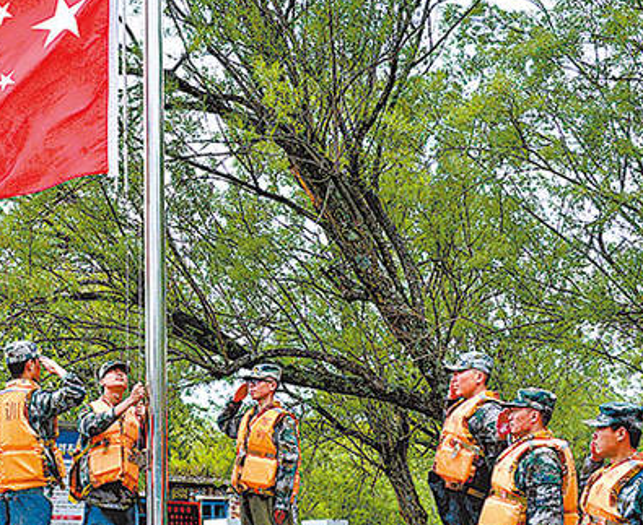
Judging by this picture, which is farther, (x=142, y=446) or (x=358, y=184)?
(x=358, y=184)

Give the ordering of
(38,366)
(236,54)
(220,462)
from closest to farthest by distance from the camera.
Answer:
(38,366), (236,54), (220,462)

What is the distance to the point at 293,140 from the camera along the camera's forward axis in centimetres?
1401

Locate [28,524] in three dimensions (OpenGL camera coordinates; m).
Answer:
(-2.37, -2.13, -10.13)

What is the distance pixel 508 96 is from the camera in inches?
578

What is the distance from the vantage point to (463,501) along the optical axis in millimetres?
10607

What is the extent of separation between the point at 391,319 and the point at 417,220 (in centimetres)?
130

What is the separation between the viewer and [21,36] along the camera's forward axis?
11.0m

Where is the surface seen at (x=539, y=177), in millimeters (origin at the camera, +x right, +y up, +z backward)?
(2744, 1069, -16285)

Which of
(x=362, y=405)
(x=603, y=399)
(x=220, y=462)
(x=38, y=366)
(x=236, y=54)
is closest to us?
(x=38, y=366)

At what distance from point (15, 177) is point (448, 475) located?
4399 millimetres

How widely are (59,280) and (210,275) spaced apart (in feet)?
6.32

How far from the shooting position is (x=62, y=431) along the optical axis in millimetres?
16246

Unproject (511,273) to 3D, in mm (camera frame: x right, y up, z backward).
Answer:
(2310, -139, -15674)

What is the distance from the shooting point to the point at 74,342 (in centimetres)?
1679

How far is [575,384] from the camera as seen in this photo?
838 inches

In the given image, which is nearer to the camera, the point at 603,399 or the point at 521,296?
the point at 521,296

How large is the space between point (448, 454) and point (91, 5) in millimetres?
4853

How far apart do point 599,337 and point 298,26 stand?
584 cm

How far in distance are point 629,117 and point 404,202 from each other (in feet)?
9.05

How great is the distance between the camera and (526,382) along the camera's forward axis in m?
18.8

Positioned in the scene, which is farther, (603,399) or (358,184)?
(603,399)

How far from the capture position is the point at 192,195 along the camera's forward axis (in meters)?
15.9
